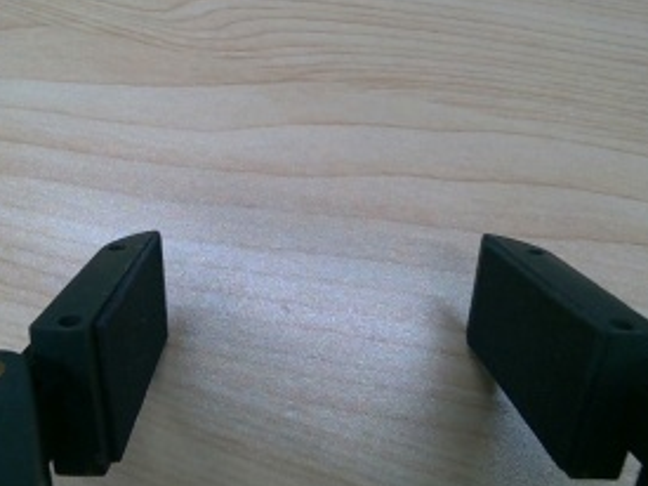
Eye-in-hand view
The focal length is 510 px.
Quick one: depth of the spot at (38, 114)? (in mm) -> 130
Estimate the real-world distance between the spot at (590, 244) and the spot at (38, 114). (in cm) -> 14.2
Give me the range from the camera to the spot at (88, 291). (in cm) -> 6.9
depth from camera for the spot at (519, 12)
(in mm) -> 169
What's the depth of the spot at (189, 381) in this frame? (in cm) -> 10.0
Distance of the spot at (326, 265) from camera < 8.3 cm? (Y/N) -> N
